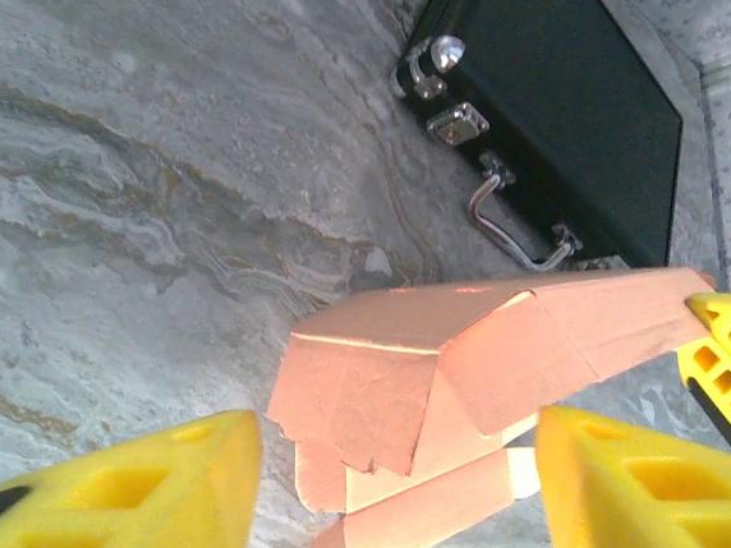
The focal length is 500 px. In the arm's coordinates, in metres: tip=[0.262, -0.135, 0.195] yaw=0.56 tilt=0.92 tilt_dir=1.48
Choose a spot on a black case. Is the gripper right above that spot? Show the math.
Black case: pixel (519, 70)
Spot straight below the gripper: (150, 395)
Offset right in the picture ≈ 0.198 m
Offset up in the picture ≈ 0.212 m
Picture right, in the arm's axes = (cos(yaw), sin(yaw)) = (cos(0.56), sin(0.56)) = (0.847, 0.531)
Picture up, in the arm's axes = (-sin(yaw), cos(yaw)) = (-0.531, 0.847)
Move = offset right × picture right + offset up × picture up = 0.198 × (0.847, 0.531) + 0.212 × (-0.531, 0.847) = (0.055, 0.285) m
Goal = tip + move = (0.262, -0.135) + (0.055, 0.285) = (0.317, 0.150) m
Distance to move = √(0.055² + 0.285²) = 0.290 m
Lined up (within 0.02 m)? 0.290 ≥ 0.02, so no
